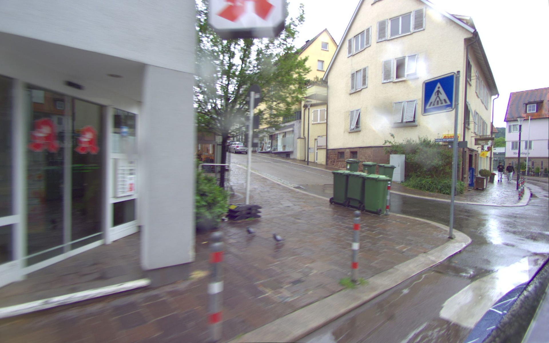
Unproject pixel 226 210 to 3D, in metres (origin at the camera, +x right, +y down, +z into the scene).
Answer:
(-1.08, 0.99, 6.93)

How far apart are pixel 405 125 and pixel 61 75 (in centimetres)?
1731

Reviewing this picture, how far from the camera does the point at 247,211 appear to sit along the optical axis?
22.5 ft

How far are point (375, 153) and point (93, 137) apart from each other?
16.9 metres

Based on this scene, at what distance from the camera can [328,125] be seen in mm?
23059

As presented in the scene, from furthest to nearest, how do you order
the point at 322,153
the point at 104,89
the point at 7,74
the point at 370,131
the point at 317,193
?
the point at 322,153
the point at 370,131
the point at 317,193
the point at 104,89
the point at 7,74

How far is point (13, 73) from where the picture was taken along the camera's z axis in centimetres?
295

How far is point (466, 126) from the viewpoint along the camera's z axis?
15361 mm

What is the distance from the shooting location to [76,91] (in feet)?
12.4

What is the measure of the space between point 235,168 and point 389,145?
963 cm

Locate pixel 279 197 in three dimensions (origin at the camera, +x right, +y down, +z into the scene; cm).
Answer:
(30, 94, 955)

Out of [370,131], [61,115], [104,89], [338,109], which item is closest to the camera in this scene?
[104,89]

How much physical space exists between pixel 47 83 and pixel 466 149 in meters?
18.6

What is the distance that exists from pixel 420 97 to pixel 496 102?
54.0 feet

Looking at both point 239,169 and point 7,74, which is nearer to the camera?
point 7,74

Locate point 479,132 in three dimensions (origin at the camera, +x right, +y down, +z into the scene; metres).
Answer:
(14.37, -2.40, 19.56)

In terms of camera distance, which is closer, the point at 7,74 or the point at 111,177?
the point at 7,74

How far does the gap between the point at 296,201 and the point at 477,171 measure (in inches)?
671

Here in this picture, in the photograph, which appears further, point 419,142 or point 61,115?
point 419,142

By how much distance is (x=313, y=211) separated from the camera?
7.76 meters

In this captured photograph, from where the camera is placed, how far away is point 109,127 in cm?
443

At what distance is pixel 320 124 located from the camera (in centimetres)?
2657

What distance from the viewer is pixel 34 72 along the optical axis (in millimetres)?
3200
